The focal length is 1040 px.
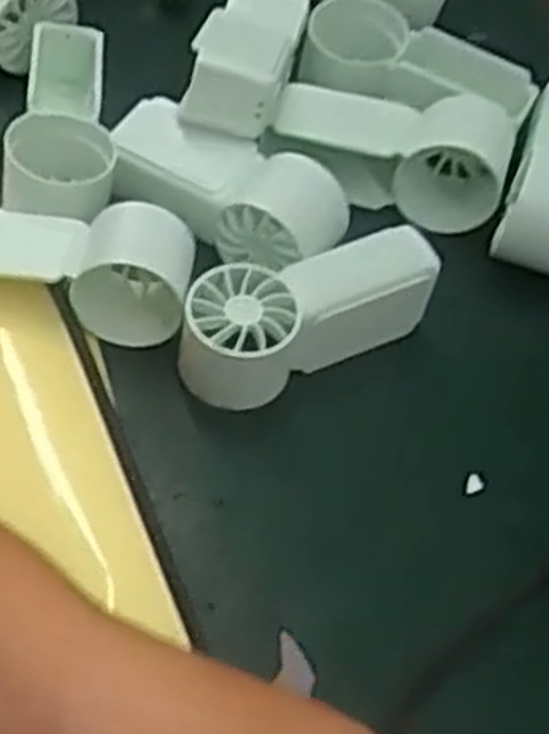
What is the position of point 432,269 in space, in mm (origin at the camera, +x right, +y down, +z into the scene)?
(53, -32, 380)

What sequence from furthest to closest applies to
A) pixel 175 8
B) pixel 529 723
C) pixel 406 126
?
pixel 175 8
pixel 406 126
pixel 529 723

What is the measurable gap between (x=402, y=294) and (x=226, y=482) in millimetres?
90

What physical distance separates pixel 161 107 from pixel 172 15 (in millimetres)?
98

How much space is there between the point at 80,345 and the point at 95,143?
8.2 centimetres

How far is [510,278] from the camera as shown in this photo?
1.395ft

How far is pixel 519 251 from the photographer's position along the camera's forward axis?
0.424 meters

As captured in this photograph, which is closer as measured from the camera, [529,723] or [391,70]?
[529,723]

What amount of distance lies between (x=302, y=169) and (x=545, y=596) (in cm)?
17.6

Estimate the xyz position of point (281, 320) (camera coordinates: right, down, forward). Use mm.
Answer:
(2, -14, 356)

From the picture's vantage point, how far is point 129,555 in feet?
1.082

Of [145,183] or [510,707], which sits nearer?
[510,707]

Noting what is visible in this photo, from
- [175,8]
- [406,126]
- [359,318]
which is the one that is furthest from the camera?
[175,8]

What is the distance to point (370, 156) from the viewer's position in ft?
1.377

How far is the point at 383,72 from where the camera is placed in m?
0.446

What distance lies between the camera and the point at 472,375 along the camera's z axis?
1.315ft

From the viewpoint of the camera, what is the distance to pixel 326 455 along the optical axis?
372 millimetres

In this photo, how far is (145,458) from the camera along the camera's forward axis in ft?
1.189

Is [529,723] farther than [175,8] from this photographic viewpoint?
No

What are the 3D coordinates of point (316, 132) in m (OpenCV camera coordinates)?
(0.014, -0.085, 0.419)

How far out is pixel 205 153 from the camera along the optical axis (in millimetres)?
410

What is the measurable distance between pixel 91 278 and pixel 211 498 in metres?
0.098

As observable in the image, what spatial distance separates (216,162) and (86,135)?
0.050 m
